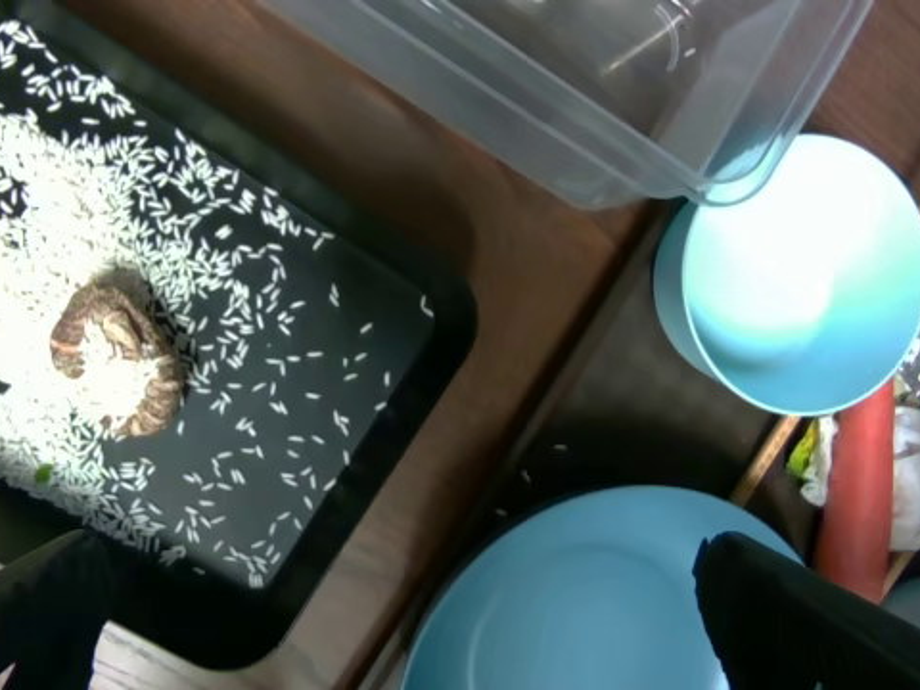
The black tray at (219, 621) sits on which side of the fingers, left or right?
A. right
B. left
B
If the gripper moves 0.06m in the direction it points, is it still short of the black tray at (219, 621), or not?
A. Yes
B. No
A
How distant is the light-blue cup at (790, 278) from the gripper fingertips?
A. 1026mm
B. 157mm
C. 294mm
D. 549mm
C
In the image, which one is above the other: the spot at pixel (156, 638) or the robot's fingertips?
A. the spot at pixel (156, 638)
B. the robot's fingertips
B
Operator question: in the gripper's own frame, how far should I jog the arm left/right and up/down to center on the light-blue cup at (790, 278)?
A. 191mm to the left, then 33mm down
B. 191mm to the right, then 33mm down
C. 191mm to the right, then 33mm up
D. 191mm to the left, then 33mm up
B
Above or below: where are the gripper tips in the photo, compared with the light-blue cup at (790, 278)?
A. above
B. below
B
